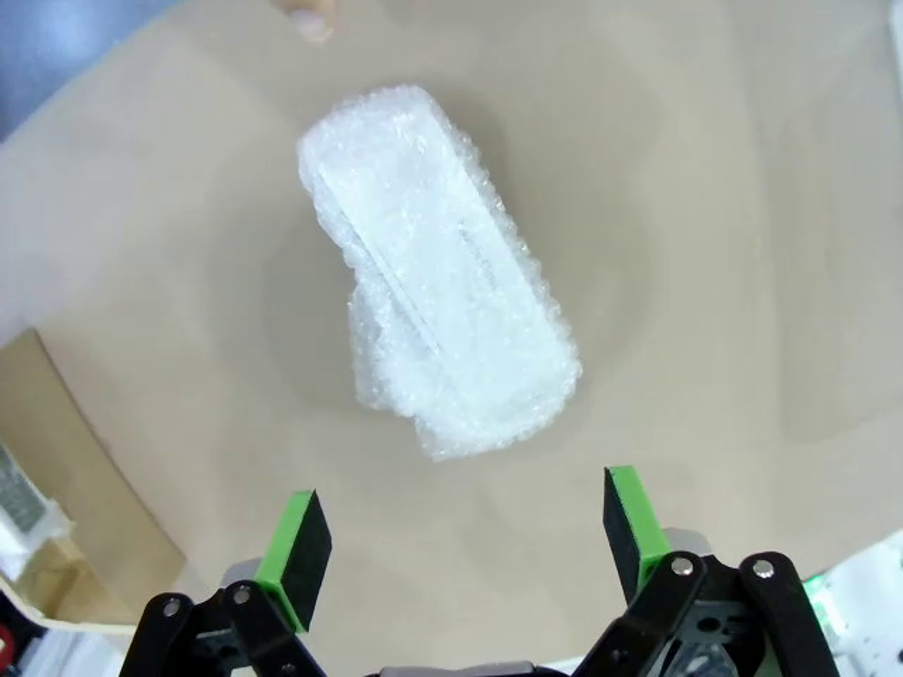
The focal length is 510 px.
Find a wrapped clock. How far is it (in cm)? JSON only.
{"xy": [445, 333], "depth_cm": 19.6}
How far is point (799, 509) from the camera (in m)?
0.34
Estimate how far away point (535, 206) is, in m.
0.26
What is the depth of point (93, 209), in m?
0.26
